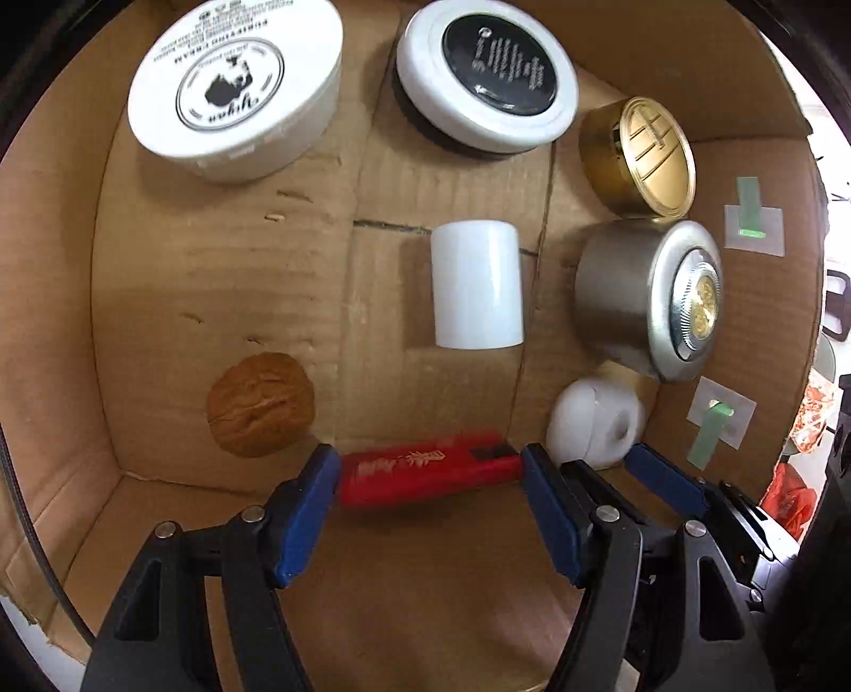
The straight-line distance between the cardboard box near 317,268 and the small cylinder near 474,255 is 5.4 cm.
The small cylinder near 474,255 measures 3.0 cm across.
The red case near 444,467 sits 11.2 cm from the camera.
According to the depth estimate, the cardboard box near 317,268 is 10.8 cm from the camera.
